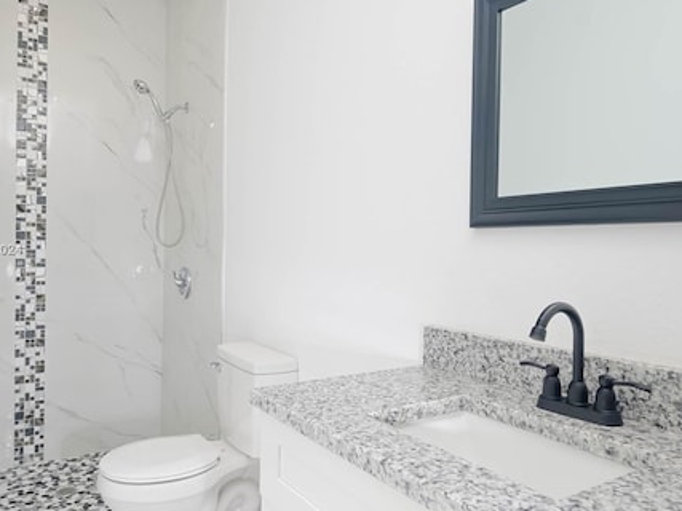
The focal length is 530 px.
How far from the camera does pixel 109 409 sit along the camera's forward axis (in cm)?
313

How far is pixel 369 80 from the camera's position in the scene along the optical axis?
1617 millimetres

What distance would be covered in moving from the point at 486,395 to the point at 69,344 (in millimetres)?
2655

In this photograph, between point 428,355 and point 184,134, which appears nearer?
point 428,355

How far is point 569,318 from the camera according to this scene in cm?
101

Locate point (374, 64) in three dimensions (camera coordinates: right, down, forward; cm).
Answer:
(10, -58, 160)

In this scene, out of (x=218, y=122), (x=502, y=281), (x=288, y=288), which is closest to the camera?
(x=502, y=281)

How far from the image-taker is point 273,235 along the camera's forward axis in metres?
2.14

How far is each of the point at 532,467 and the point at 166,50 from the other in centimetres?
316

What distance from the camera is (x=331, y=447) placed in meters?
0.89

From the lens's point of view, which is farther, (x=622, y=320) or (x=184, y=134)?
(x=184, y=134)

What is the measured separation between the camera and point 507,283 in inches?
48.2

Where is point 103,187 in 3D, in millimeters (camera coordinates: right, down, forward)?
(-1404, -401, 3078)

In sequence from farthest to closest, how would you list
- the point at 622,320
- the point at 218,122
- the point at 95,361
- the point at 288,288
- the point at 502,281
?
the point at 95,361, the point at 218,122, the point at 288,288, the point at 502,281, the point at 622,320

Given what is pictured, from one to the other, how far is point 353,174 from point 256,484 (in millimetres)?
1283

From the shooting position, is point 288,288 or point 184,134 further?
point 184,134

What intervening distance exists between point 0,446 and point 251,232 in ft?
6.22

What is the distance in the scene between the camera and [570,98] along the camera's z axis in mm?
1133

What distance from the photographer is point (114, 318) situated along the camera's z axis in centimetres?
314

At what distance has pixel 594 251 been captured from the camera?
3.48ft

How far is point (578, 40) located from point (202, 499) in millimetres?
1757

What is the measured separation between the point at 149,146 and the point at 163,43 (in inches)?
25.8

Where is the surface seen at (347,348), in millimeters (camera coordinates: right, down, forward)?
(19, 304, 1727)
